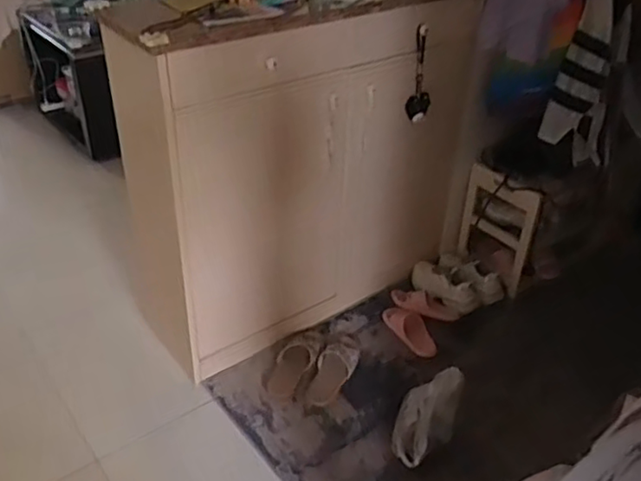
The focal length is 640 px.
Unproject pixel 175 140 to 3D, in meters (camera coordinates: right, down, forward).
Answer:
(-0.306, -0.211, 1.355)

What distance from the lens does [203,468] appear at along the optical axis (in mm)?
1522

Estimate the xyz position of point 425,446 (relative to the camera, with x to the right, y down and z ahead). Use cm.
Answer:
(25.2, 49.4, 153.9)

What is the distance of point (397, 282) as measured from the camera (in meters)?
2.04

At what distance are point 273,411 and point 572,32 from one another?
1203 millimetres

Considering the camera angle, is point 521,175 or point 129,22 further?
point 521,175

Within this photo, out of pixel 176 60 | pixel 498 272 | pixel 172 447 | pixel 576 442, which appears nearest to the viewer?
pixel 176 60

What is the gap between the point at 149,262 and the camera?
1678 mm

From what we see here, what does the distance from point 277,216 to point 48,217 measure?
1.29 meters

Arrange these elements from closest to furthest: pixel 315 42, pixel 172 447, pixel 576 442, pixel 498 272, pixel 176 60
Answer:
pixel 176 60, pixel 315 42, pixel 172 447, pixel 576 442, pixel 498 272

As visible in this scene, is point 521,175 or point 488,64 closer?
point 488,64

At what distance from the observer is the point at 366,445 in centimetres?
162.5

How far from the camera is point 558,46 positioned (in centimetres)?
159.0

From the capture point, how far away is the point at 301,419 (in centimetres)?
164.7

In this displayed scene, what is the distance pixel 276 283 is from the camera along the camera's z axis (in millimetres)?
1757

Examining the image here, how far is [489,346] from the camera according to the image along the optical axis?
1.87 meters

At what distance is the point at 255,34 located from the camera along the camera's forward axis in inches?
52.17

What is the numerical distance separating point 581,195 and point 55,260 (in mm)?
1793

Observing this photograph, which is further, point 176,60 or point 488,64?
point 488,64

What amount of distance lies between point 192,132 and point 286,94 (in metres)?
0.23

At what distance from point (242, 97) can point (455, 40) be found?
0.58 meters

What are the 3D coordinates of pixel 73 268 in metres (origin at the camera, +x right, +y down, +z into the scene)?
(-0.889, 0.101, 2.311)

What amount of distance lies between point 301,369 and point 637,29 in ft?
4.19
